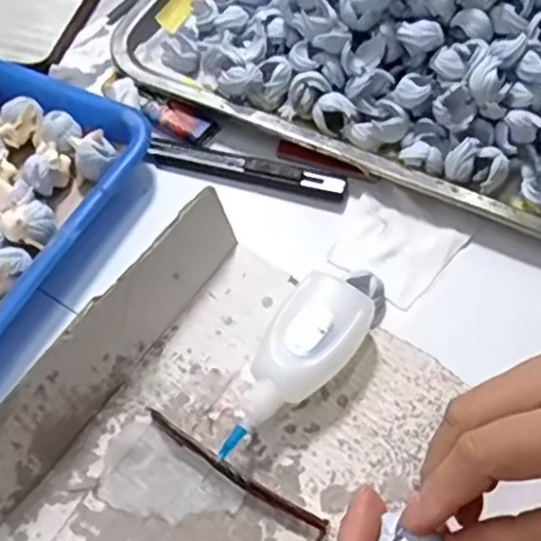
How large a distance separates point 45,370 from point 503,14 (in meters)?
0.310

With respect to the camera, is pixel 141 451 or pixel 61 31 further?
pixel 61 31

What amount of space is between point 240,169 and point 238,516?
19.8 centimetres

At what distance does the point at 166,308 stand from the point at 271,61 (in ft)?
0.571

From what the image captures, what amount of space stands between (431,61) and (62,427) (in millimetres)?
287

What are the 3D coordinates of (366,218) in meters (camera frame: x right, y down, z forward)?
(0.056, -0.029, 0.398)

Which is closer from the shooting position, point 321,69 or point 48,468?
point 48,468

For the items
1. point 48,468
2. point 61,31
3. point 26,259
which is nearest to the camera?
point 48,468

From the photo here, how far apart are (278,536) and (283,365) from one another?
3.05 inches

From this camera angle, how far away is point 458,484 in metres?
0.229

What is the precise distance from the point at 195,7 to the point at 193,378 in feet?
0.868

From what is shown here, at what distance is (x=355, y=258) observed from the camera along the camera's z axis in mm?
385

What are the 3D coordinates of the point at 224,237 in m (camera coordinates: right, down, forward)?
(-0.025, -0.017, 0.379)

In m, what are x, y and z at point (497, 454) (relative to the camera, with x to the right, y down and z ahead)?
(0.076, 0.062, 0.224)

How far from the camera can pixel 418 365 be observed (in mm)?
351

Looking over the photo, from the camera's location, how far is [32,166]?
1.290ft

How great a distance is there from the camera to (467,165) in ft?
1.286

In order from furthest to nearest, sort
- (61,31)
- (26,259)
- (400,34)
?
1. (61,31)
2. (400,34)
3. (26,259)

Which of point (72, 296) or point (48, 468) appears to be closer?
point (48, 468)

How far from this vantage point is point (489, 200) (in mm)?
382

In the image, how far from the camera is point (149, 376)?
346mm

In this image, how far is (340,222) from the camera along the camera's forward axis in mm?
402

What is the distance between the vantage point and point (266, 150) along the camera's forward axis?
0.423m
